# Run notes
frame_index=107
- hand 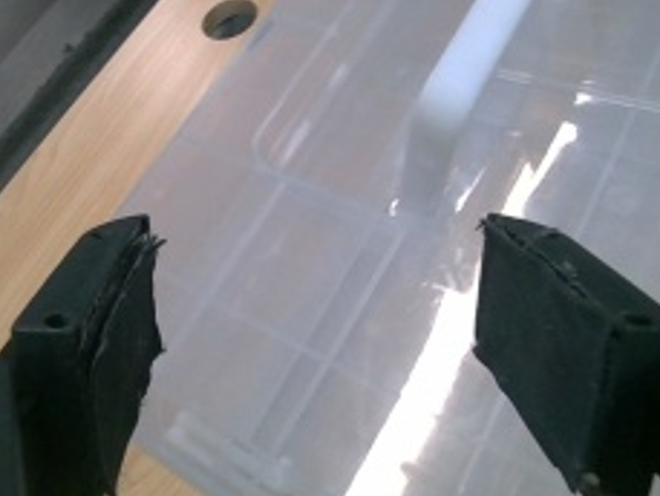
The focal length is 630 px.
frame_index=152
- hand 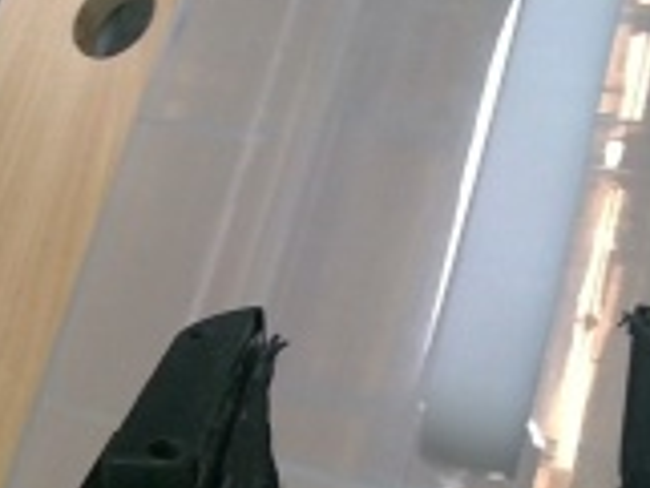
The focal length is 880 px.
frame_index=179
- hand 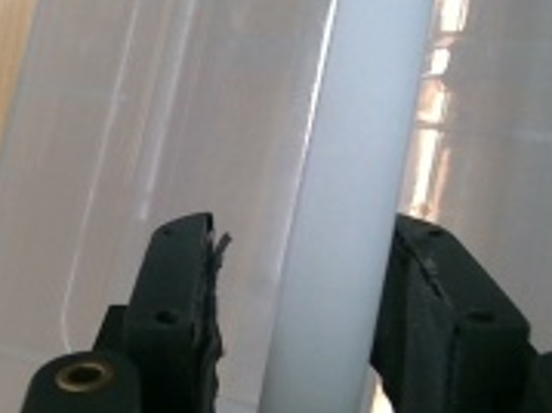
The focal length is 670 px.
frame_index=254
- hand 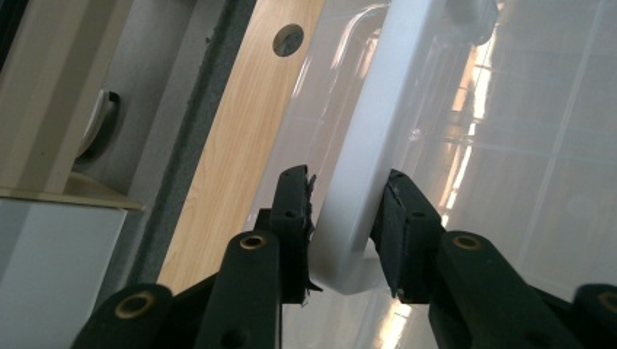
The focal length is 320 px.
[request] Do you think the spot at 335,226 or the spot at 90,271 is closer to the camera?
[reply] spot at 335,226
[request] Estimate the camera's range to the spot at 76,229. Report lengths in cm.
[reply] 120.3
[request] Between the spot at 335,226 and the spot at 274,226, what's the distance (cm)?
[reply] 2.0
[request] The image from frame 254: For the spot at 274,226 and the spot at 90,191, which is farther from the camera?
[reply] spot at 90,191
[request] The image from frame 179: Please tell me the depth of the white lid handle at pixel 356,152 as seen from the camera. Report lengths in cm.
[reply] 7.6
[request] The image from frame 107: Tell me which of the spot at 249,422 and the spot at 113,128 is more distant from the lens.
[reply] spot at 113,128
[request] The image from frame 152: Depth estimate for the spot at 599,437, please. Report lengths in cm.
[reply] 30.2
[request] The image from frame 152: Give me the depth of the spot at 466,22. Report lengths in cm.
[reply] 39.1
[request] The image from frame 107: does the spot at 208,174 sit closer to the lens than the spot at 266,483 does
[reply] no
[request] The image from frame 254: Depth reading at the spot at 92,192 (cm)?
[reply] 134.4
